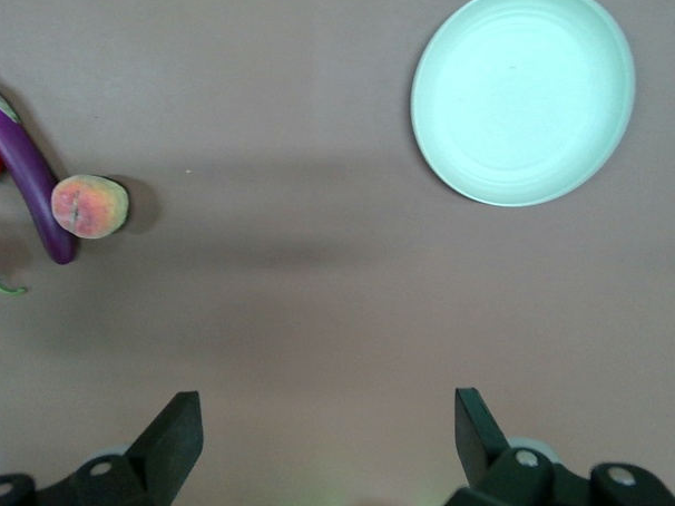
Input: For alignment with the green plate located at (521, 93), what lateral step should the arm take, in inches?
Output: 7.6 right
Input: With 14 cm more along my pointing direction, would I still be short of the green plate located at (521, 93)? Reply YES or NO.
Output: YES
